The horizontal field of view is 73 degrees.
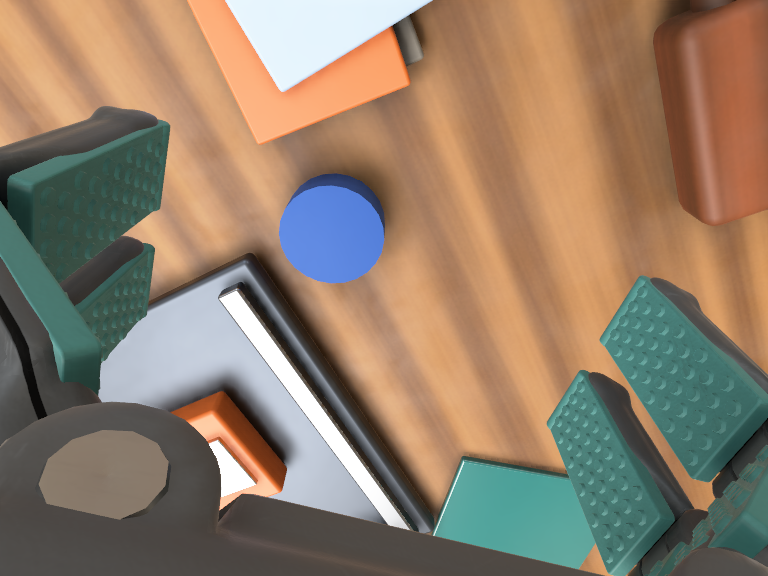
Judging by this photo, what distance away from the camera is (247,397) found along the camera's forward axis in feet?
1.11

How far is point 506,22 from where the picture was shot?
9.63 inches

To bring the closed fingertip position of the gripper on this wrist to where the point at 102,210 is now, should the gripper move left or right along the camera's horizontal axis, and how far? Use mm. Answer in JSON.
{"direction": "left", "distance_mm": 50}

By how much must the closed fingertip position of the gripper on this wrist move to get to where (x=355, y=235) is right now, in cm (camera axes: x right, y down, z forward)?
(-1.5, -2.9, 14.3)

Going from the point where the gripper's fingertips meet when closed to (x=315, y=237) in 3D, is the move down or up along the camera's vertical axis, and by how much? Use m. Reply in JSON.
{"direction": "up", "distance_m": 0.028}

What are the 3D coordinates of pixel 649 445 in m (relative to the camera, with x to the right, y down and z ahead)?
(0.060, 0.036, 0.118)

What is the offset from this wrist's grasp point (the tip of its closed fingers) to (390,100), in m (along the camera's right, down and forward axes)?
(0.003, -0.097, 0.133)

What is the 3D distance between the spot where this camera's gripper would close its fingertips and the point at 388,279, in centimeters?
18.2

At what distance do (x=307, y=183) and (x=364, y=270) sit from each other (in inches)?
2.19

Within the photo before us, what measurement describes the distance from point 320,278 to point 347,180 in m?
0.06

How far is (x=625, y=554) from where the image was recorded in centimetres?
10.5

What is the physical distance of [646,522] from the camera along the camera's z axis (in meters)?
0.10

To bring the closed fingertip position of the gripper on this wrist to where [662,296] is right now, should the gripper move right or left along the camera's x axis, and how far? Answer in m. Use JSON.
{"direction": "right", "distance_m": 0.062}

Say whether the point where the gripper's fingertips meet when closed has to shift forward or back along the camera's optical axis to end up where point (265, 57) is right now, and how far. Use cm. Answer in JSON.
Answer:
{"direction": "forward", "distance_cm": 10.7}

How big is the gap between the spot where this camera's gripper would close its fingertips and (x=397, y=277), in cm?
18.1

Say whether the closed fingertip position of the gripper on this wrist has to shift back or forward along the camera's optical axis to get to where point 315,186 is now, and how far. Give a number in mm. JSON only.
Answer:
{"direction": "forward", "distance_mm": 134}

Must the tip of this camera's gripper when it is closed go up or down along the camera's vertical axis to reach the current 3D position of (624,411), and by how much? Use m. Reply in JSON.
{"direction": "down", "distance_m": 0.029}

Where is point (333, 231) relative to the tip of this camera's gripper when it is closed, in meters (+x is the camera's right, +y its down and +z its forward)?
(-0.027, -0.031, 0.142)

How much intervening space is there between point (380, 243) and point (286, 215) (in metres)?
0.05

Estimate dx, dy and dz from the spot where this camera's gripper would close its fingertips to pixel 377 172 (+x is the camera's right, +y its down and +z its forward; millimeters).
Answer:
(-4, -64, 151)
